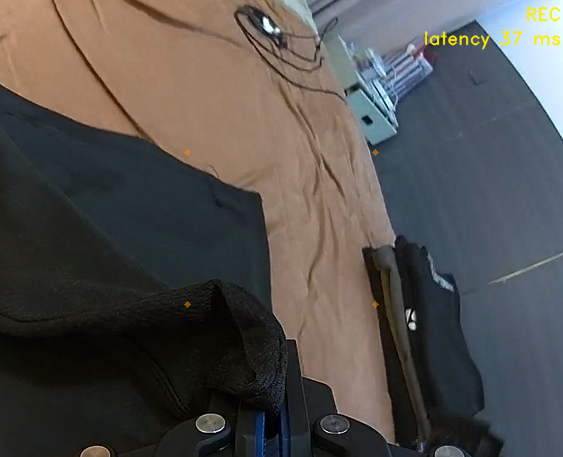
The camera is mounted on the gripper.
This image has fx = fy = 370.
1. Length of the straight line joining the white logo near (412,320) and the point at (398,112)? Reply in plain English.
Roughly 145.8 cm in a straight line.
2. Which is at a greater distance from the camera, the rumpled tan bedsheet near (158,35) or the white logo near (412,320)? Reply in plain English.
The white logo, by depth.
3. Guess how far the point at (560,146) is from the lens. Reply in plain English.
It's 124.7 cm away.
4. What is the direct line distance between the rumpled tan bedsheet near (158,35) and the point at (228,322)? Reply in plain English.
I'd say 43.7 cm.
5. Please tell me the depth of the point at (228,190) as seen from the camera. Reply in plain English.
Around 37.6 cm.
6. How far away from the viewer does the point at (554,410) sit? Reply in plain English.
101.7 cm or so.
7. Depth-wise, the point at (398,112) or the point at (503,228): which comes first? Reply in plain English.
The point at (503,228), it seems.
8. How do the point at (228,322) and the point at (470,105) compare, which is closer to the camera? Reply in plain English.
The point at (228,322) is in front.
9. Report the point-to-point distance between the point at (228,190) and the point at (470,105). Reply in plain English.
Best guess: 159.2 cm.
